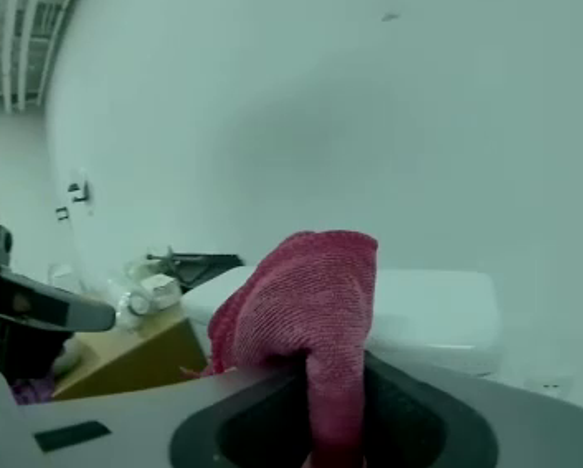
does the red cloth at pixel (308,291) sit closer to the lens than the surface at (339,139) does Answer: yes
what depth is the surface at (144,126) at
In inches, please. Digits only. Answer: 27.8
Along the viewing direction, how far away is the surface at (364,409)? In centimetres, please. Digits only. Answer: 8.2
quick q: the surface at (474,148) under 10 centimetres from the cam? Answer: no
